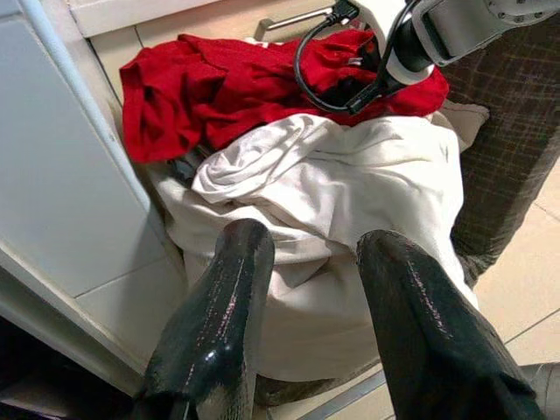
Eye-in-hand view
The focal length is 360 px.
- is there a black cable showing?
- Yes, a black cable loops down near the top of the view.
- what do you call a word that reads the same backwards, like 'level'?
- It's called a palindrome.
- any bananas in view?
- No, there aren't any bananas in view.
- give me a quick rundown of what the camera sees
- Red and white cloth is piled up in the middle, with two dark gripper fingers reaching in from the bottom. Part of a white and grey robotic device with a black cable is at the top right. There's brown checked fabric on the right and pale tiled floor around it.
- Verify: the spot at 118,348 has smaller depth from the camera than the white garment located at 350,201. Reply YES or NO.
- NO.
- Give me the direct distance from the spot at 157,259 to the spot at 181,183.
- 12.4 centimeters.
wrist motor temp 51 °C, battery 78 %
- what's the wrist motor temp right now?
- The wrist motor is at 51 °C.
